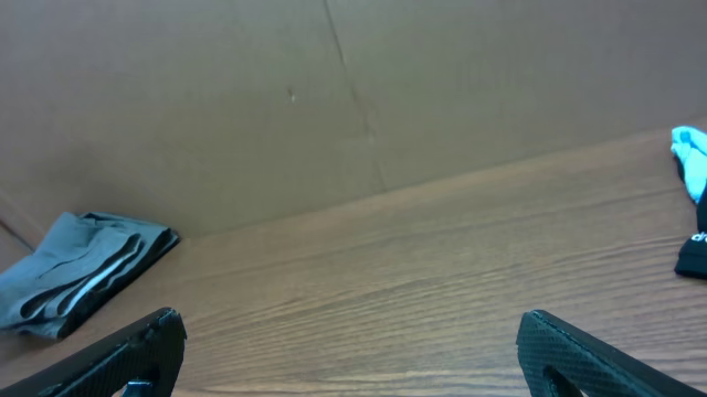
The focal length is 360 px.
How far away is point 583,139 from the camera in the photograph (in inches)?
21.80

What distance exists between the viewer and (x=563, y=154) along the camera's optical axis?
552mm

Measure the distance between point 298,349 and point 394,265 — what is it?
0.152 metres

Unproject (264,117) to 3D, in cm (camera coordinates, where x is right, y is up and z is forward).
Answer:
(-14.8, 13.8, 61.8)

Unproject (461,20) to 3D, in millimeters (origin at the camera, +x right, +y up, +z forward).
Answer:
(157, 251, 505)

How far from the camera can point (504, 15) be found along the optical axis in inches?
19.44

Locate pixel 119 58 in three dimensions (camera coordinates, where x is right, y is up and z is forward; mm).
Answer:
(-392, 235, 603)

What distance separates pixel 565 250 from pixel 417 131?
29.6 centimetres

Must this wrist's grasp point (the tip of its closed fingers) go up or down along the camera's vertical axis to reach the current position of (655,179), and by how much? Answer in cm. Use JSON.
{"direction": "up", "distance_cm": 5.6}

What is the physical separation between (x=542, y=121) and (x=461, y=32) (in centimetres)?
18.8

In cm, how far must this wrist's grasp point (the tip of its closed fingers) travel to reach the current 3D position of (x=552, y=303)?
29.7

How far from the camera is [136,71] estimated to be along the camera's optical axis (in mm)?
610

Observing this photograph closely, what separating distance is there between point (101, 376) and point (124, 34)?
0.680m

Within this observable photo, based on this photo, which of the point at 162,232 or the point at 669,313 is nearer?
the point at 669,313

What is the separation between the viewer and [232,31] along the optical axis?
55.6 cm

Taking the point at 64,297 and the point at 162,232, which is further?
the point at 162,232

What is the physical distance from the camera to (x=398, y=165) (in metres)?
0.624

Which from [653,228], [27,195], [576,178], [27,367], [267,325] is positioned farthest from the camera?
[27,195]

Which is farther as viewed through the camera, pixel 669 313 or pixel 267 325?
pixel 267 325

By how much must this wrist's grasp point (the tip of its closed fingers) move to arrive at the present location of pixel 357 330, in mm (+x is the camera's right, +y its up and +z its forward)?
(8, -105, 281)

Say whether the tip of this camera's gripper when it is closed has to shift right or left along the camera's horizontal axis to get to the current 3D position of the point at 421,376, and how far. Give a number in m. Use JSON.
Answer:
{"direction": "right", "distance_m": 0.061}

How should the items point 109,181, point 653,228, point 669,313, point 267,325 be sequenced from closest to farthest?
point 669,313, point 653,228, point 267,325, point 109,181

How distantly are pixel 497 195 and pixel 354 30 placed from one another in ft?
1.057

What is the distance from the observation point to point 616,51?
1.617 feet

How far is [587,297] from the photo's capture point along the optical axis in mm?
315

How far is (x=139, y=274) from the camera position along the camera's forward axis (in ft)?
2.287

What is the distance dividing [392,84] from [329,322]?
366 millimetres
